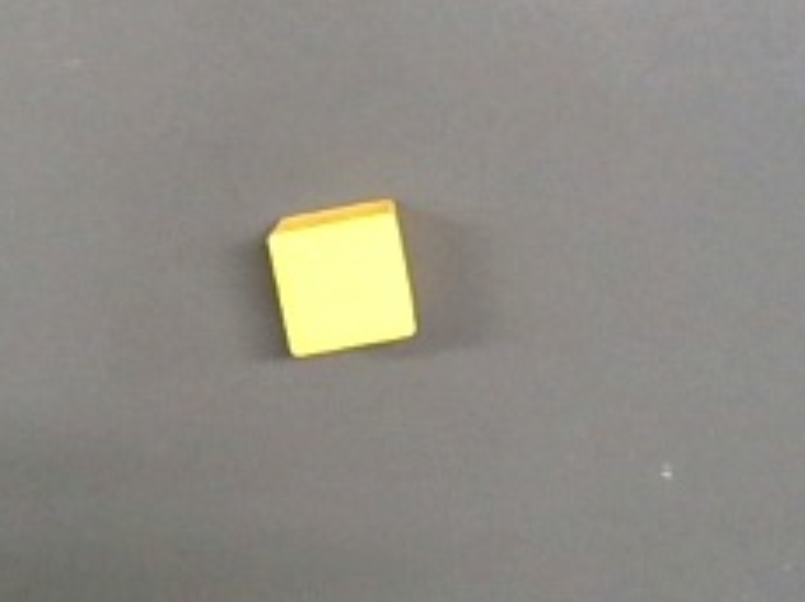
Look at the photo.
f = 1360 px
Depth of the yellow block from the viewer (centimetres)? Number only.
53.4
will need to grip the yellow block, how wide is it
In centimetres, please. Number only.
5.0
